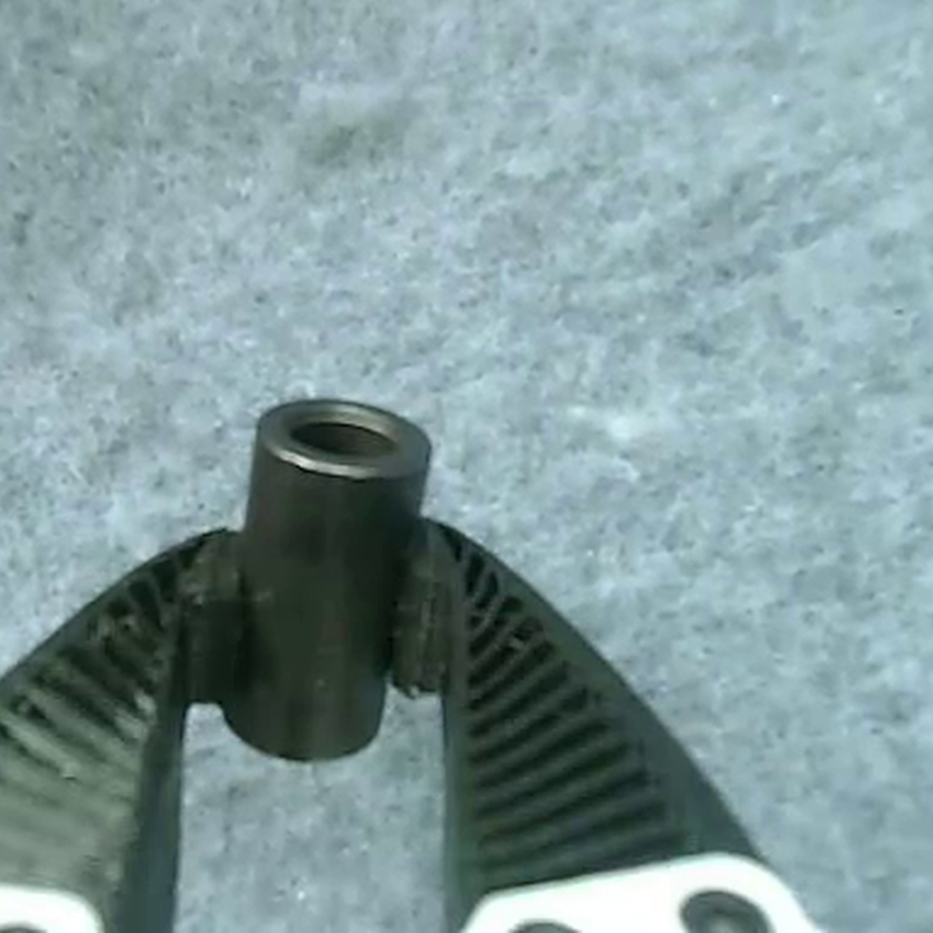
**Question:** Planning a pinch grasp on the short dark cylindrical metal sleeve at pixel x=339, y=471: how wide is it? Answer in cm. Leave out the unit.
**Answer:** 1.7

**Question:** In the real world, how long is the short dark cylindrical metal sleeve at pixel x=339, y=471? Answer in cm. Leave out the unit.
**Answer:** 3.9

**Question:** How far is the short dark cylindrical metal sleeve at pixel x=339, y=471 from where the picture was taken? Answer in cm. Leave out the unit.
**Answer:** 10.7

